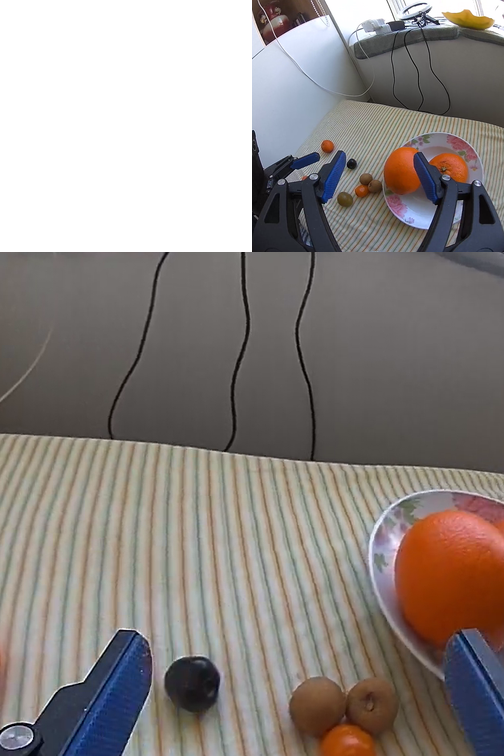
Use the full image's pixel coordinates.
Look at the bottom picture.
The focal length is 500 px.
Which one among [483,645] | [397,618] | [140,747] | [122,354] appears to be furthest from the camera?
[122,354]

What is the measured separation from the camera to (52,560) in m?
0.265

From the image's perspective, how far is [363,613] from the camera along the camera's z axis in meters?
0.274

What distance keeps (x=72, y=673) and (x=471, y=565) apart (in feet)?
0.636

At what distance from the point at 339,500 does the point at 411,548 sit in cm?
12.6

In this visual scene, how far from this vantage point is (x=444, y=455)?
607 millimetres

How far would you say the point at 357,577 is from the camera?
296mm

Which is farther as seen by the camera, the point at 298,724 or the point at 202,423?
the point at 202,423

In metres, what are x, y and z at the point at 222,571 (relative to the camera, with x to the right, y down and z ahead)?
(-0.018, 0.039, 0.282)

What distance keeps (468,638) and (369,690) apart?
12.5cm

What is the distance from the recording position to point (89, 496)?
31.2cm

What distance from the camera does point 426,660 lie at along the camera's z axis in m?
0.214

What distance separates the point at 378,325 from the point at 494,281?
14.7 cm

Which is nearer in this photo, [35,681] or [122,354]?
[35,681]

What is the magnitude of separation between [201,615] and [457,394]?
44.4cm

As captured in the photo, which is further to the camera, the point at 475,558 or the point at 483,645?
the point at 475,558

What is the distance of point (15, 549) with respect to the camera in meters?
0.266

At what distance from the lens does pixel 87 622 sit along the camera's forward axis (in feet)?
0.791

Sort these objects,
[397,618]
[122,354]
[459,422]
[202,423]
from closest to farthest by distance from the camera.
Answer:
[397,618]
[122,354]
[202,423]
[459,422]

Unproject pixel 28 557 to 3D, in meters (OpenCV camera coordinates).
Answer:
(-0.130, 0.030, 0.264)

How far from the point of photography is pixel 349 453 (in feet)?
1.949

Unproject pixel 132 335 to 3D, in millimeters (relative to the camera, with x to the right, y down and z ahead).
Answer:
(-119, -163, 454)

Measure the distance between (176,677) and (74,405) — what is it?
368 mm
